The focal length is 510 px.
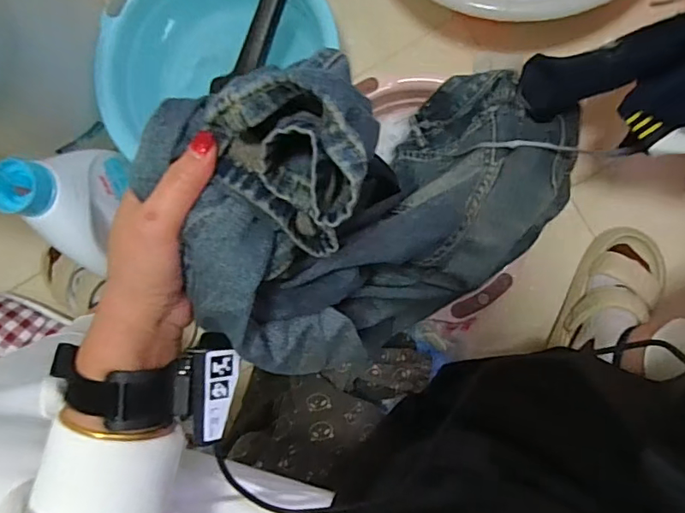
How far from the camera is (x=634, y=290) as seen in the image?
0.607m

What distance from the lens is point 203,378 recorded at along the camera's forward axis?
325 millimetres

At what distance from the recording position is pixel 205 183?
294 mm

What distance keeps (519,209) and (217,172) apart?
34.0 centimetres

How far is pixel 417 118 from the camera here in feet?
2.165

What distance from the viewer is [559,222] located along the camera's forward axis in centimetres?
67.3

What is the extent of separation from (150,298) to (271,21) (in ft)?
1.499

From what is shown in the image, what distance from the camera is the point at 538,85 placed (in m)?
0.564

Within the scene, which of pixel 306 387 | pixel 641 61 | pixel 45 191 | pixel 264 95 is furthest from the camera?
pixel 306 387

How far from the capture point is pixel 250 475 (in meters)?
0.411

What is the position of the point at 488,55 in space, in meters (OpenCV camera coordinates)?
(0.200, -0.275, 0.689)

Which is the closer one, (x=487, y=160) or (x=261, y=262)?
(x=261, y=262)

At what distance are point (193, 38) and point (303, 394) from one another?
1.622 feet

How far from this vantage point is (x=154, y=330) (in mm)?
307

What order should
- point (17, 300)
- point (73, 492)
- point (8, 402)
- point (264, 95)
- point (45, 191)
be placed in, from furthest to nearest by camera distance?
point (17, 300) > point (45, 191) > point (8, 402) > point (73, 492) > point (264, 95)

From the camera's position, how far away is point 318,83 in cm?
24.0

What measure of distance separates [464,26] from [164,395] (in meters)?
0.605

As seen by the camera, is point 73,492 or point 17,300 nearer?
point 73,492

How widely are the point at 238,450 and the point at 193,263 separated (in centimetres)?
39.0

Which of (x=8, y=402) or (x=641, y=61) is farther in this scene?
(x=641, y=61)

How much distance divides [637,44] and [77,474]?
21.90 inches

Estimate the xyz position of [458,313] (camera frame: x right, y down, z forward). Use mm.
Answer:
(139, 68, 605)

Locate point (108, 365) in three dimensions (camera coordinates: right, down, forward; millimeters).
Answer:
(-133, 62, 297)
